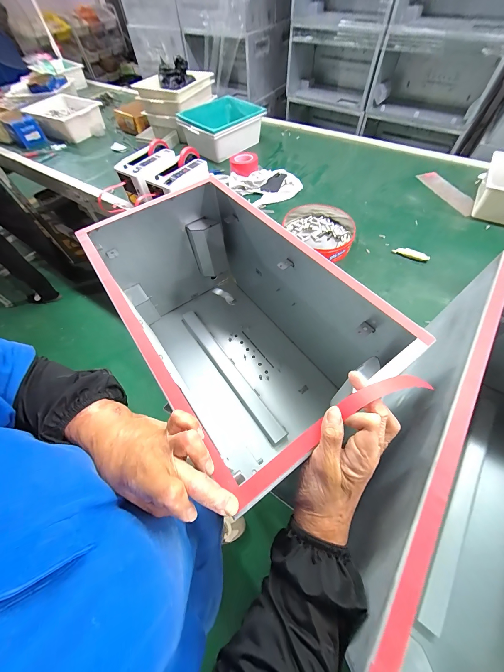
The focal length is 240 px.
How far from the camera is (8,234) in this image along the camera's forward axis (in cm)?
163.5

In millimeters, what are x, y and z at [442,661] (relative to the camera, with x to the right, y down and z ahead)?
(286, 488, 361)

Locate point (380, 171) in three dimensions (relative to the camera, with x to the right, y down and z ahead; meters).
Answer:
(0.553, -0.708, 1.039)

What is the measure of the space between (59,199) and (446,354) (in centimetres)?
268.0

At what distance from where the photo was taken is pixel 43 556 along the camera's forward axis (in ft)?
0.522

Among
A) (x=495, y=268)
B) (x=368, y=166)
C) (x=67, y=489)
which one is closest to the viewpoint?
(x=67, y=489)

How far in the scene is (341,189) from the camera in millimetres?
1012

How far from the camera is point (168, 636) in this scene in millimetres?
178

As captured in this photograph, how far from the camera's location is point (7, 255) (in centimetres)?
139.5

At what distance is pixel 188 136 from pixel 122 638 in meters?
1.546

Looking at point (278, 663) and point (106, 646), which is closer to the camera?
point (106, 646)

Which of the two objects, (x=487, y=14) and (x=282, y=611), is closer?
(x=282, y=611)

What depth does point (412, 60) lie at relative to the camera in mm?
1280

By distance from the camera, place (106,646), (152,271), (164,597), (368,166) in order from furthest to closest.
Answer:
(368,166)
(152,271)
(164,597)
(106,646)

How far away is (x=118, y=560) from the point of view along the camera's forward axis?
0.182m

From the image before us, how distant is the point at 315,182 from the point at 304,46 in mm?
1082

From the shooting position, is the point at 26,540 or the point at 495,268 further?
the point at 495,268

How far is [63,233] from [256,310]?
2.035 m

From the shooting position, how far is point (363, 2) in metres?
1.217

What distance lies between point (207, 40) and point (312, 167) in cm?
115.6

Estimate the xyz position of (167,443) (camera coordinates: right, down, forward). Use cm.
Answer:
(-8.1, 10.2, 23.0)

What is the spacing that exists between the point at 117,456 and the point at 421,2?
204.0 centimetres

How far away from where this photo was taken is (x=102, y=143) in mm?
1250
